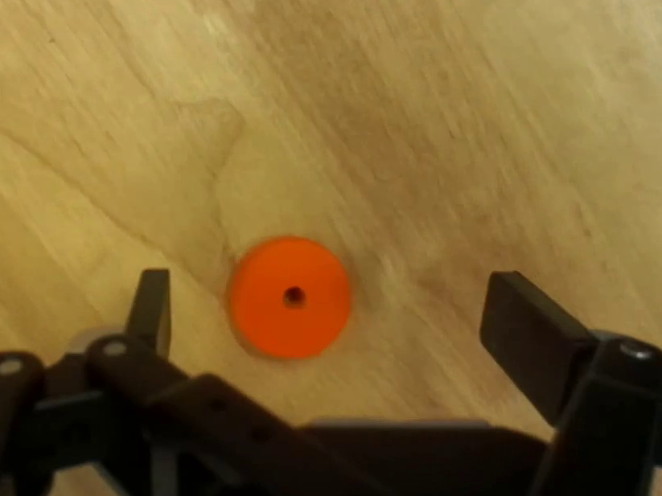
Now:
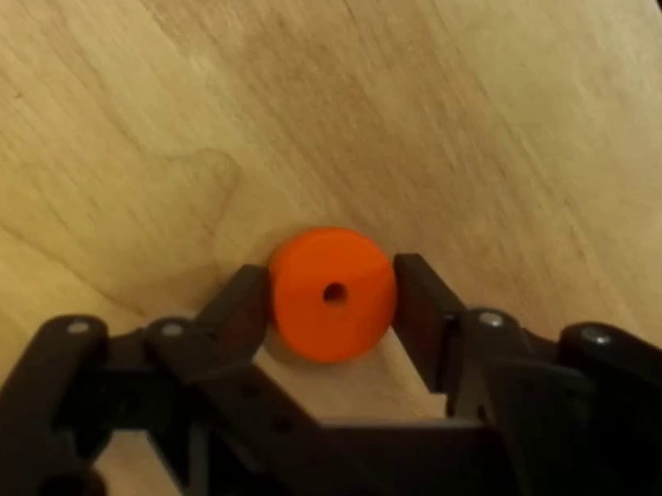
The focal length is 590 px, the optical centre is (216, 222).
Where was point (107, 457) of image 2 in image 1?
on the gripper
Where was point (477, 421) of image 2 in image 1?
on the gripper
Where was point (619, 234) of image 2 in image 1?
[631, 217]
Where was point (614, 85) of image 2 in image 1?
[632, 68]
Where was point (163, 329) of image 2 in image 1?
on the gripper
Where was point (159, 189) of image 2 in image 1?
[169, 131]
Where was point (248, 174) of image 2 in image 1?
[251, 125]
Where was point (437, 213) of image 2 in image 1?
[434, 177]
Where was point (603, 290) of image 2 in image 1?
[610, 271]
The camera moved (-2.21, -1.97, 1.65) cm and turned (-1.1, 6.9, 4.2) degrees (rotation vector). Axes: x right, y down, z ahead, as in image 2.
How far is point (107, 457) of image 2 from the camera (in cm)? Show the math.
Match in image 1: it moves with the camera, so can't triangulate
Depth by eye: about 9.8 cm
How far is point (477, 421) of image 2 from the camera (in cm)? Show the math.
Match in image 1: it moves with the camera, so can't triangulate
Depth by eye: about 9.9 cm
